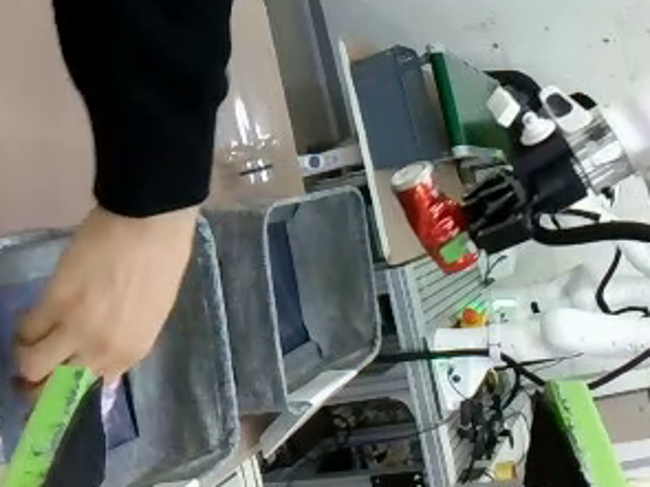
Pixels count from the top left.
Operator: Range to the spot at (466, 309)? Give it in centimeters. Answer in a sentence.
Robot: The spot at (466, 309) sits 238.5 cm from the camera.
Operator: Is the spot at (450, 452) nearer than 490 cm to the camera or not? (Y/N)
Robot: Y
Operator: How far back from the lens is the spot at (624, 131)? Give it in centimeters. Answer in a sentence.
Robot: Seen from the camera, the spot at (624, 131) lies at a depth of 80.4 cm.
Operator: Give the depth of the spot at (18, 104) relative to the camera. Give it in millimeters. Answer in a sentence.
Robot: The spot at (18, 104) appears at a camera distance of 639 mm.
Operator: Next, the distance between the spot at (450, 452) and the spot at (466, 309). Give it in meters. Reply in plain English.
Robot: Straight-line distance, the spot at (450, 452) to the spot at (466, 309): 0.537 m.
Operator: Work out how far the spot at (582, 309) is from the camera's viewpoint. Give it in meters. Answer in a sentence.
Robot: Seen from the camera, the spot at (582, 309) lies at a depth of 2.432 m.
